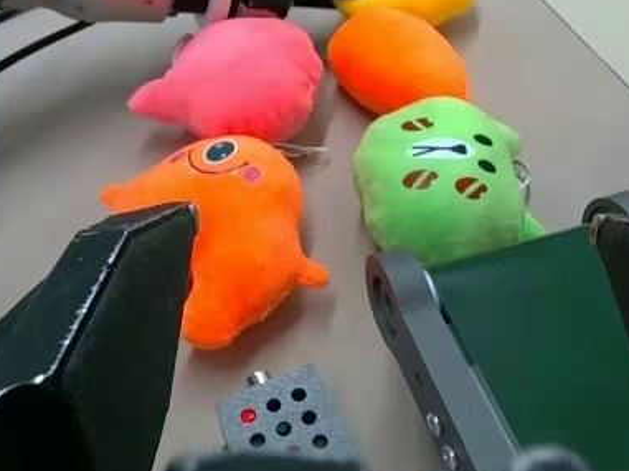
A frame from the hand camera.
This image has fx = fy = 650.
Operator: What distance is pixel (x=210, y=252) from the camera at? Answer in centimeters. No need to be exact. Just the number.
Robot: 28
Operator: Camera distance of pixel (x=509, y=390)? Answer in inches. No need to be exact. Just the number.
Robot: 8
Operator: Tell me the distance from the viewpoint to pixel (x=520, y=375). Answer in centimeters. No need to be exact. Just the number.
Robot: 21
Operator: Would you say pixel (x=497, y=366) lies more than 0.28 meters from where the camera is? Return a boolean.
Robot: False
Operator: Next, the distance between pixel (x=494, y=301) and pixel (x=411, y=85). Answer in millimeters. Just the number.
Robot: 160
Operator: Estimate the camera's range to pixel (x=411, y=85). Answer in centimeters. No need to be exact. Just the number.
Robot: 35
